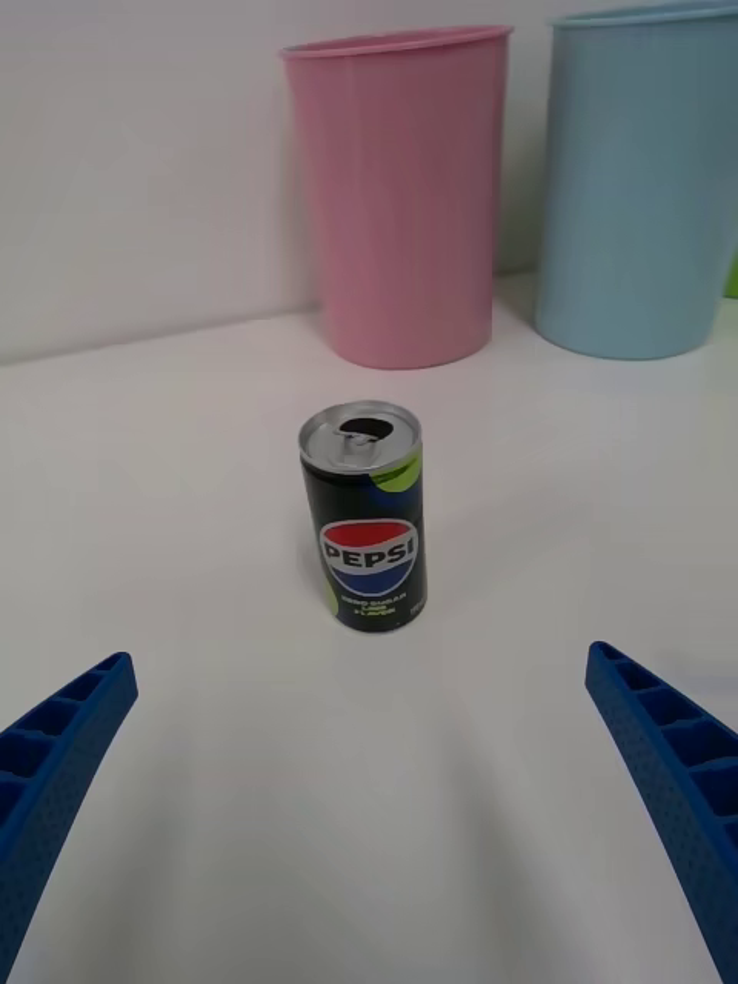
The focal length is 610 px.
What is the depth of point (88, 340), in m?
0.590
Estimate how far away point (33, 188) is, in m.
0.507
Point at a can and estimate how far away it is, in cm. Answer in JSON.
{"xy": [365, 518], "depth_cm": 25.0}
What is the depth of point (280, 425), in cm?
45.6
